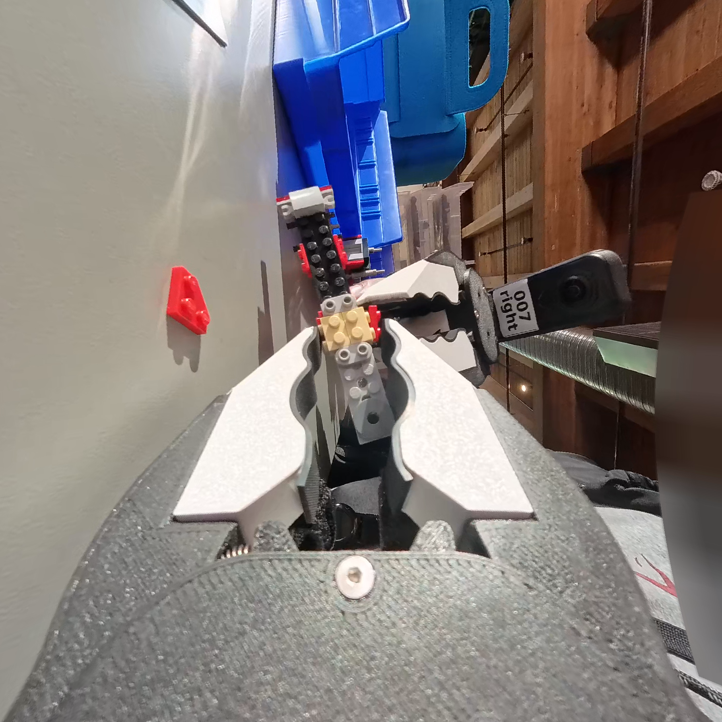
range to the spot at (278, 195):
226 millimetres.
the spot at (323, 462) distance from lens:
283 millimetres.
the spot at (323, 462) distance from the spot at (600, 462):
4828 millimetres.
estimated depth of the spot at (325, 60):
224 millimetres.
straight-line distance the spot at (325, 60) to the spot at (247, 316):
205 millimetres.
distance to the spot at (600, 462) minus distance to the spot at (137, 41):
3854 millimetres.
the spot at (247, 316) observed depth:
151 millimetres.
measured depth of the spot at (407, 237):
1816 millimetres.
